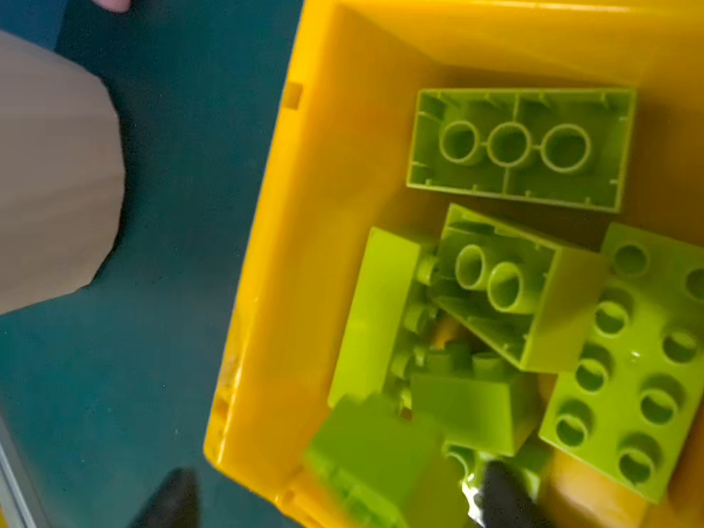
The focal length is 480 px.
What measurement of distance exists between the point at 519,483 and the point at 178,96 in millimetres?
262

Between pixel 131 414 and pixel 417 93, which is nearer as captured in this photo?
pixel 417 93

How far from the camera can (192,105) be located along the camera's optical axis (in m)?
0.27

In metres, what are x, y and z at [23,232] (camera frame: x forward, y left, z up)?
(0.246, 0.176, 0.016)

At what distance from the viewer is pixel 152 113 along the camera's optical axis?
0.29m

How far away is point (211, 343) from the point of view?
26.6 centimetres

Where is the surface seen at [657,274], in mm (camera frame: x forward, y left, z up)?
(126, -75, -2)

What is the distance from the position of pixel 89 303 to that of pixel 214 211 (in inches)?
5.59

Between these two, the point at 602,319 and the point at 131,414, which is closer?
the point at 602,319

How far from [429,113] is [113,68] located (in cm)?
25.7

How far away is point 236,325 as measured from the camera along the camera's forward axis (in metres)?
0.14

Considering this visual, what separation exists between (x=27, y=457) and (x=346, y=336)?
0.38 metres

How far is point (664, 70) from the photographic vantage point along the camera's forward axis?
0.348 feet

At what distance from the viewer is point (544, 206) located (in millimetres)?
149

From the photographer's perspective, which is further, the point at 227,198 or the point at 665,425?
the point at 227,198

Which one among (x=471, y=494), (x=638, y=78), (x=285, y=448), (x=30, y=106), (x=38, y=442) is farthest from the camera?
(x=38, y=442)

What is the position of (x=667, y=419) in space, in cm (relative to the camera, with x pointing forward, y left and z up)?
(12.6, -7.6, -3.4)

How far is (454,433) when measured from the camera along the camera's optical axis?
0.479 feet

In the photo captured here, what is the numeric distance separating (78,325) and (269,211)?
0.924 feet

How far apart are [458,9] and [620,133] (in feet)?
0.18

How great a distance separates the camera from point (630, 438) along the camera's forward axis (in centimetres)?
13.2

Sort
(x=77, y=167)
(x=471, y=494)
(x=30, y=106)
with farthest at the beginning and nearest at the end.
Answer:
1. (x=77, y=167)
2. (x=30, y=106)
3. (x=471, y=494)

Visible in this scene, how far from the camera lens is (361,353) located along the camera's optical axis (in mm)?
162
